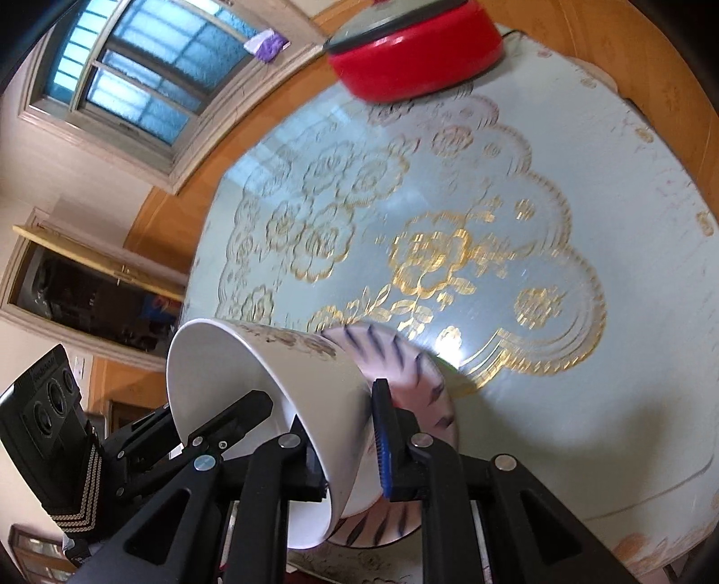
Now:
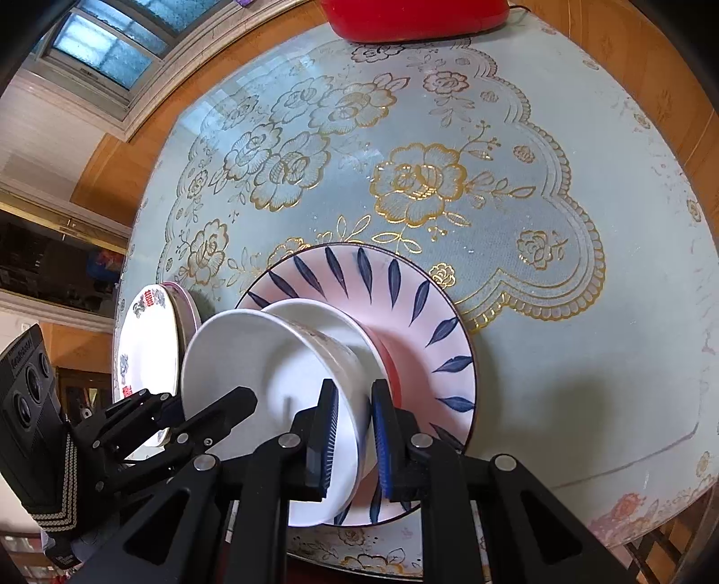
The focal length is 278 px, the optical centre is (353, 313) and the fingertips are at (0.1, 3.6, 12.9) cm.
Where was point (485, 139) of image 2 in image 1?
[488, 199]
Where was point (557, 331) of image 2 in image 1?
[552, 384]
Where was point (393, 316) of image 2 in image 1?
[403, 379]
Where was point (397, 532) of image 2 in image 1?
[408, 559]
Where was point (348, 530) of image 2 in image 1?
[366, 555]
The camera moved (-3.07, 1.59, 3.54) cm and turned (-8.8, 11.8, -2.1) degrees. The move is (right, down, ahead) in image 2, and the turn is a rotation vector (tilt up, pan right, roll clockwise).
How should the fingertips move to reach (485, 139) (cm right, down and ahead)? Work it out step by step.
Match in image 1: (488, 199)
Lens distortion: too large to triangulate
Depth by eye ≈ 18.3 cm
Right of the camera ≈ 11.3 cm
Down from the camera ≈ -15.0 cm
Offset = (right, down, depth) − fingertips = (11.3, -15.0, 18.3) − (0.1, 3.6, 12.9) = (11.2, -18.6, 5.4) cm
Between the fingers? no
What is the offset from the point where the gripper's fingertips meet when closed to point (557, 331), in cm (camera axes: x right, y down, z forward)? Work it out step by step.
Match in image 1: (552, 384)
Lens distortion: large, but it mostly cancels out here
Without the rotation = (552, 384) rotated by (8.8, -11.8, 2.1) degrees = (470, 340)
Parallax in x = 470 − 557 = -87 px
Pixels from centre = 470 − 353 = 117 px
Depth = (focal length × move right − pixels from centre × move ahead) ÷ parallax = (278 × (-3.07) − 117 × 3.54) ÷ (-87) = (-853.46 − 414.18) ÷ (-87) = -1267.64 ÷ (-87) = 14.6 cm
Right of the camera ≈ 13.3 cm
Down from the camera ≈ 1.2 cm
Offset = (right, down, depth) − fingertips = (13.3, 1.2, 14.6) − (0.1, 3.6, 12.9) = (13.2, -2.4, 1.7) cm
Between the fingers? no
